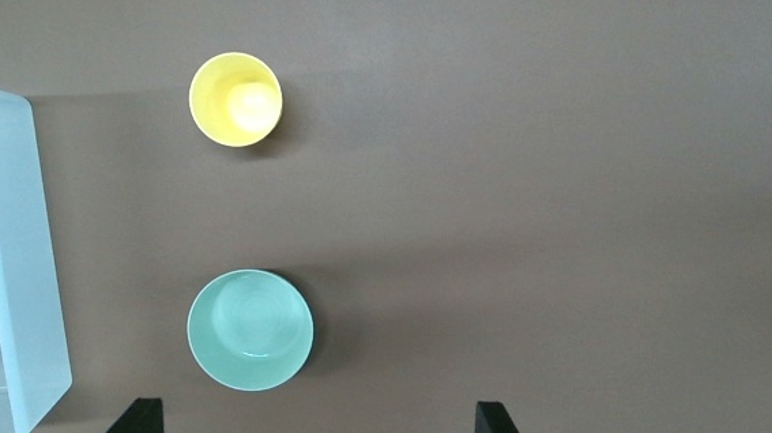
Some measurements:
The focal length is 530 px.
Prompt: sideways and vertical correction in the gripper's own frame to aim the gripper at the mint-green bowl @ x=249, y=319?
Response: Left 100 mm; down 84 mm.

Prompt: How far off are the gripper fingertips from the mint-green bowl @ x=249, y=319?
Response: 398 mm.

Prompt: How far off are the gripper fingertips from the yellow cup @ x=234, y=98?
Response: 398 mm.

